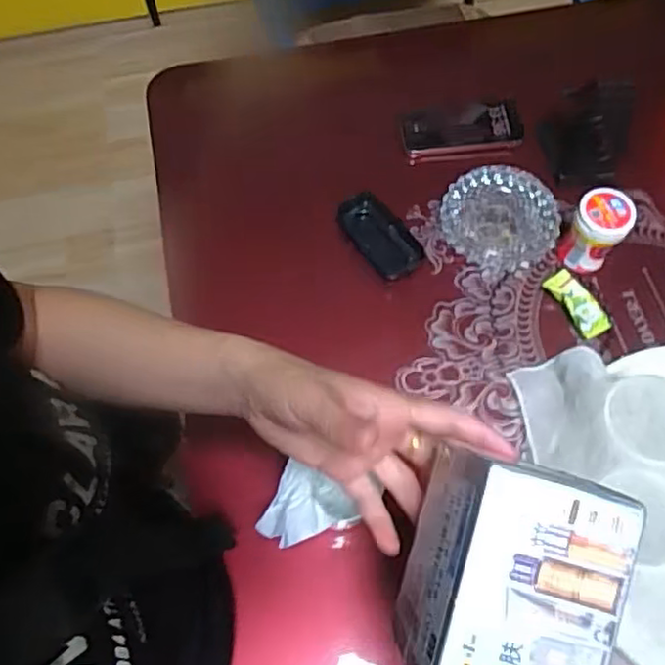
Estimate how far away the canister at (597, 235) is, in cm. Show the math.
Edges: (618, 189), (578, 274)
True size across the line of sight ≈ 10.0 cm
Apparent size = sqrt((618 - 578)^2 + (274 - 189)^2) = 94 px
Focal length ≈ 640 px
Distance from the camera = focal length * true size / apparent size = 640 * 10.0 / 94 = 68.1 cm
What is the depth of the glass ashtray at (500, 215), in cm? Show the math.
Edges: (438, 219), (561, 219)
True size across the line of sight ≈ 14.0 cm
Apparent size = 561 - 438 = 123 px
Distance from the camera = focal length * true size / apparent size = 640 * 14.0 / 123 = 72.8 cm
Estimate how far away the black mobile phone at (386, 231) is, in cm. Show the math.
Edges: (347, 199), (411, 273)
True size across the line of sight ≈ 11.0 cm
Apparent size = sqrt((411 - 347)^2 + (273 - 199)^2) = 98 px
Distance from the camera = focal length * true size / apparent size = 640 * 11.0 / 98 = 71.8 cm
